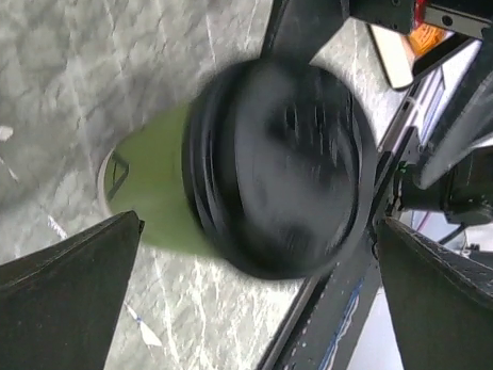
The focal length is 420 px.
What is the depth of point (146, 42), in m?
0.23
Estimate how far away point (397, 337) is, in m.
0.12
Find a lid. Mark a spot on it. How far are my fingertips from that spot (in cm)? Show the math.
Where the fingertips would meet: pixel (255, 225), depth ~ 14.9 cm
Lid: pixel (289, 159), depth ~ 14.3 cm
Ahead = object depth - fingertip depth = 14.3 - 14.9 = -0.6 cm
Right of the fingertips ~ 1.2 cm
Down from the fingertips ~ -2.3 cm
Distance = sqrt(ahead**2 + right**2 + down**2) = sqrt((-0.6)**2 + 1.2**2 + (-2.3)**2) = 2.7 cm
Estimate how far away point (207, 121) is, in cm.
13.0
